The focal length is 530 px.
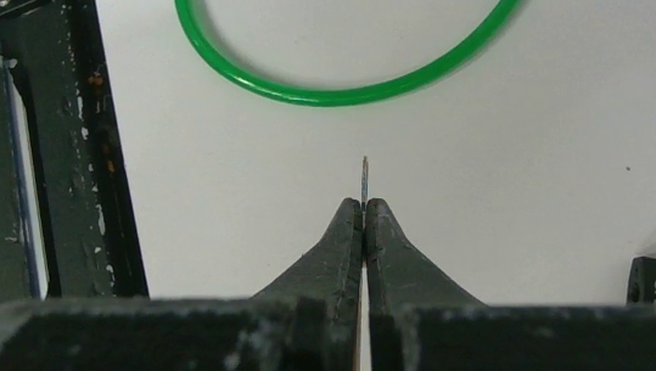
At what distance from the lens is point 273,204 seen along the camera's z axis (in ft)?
1.237

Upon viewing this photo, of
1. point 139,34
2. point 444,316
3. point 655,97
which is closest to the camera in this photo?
point 444,316

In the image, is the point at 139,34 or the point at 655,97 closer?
the point at 655,97

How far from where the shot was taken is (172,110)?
16.25 inches

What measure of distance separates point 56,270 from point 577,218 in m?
0.367

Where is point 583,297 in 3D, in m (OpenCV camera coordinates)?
(0.159, 0.069, 0.318)

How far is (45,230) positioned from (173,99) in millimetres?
136

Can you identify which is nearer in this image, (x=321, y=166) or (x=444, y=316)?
(x=444, y=316)

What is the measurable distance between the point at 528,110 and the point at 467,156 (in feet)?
0.177

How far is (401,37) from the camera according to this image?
38.4 cm

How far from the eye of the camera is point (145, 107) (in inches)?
16.46

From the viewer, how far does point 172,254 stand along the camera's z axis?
0.386m

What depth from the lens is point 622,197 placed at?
1.068 feet

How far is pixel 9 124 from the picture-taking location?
0.435m

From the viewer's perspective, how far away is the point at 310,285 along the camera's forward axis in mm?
89

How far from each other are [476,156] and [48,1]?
0.387m

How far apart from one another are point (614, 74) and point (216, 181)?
292mm

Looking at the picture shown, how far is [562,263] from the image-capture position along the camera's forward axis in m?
0.325

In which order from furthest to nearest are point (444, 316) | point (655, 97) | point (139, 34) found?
point (139, 34)
point (655, 97)
point (444, 316)

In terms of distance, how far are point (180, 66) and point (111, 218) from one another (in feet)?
0.420

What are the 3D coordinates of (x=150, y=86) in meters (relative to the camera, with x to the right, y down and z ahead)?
(-0.140, -0.079, 0.422)

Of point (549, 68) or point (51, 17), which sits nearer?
point (549, 68)

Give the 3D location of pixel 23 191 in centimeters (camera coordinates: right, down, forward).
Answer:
(-23.4, 0.4, 42.1)
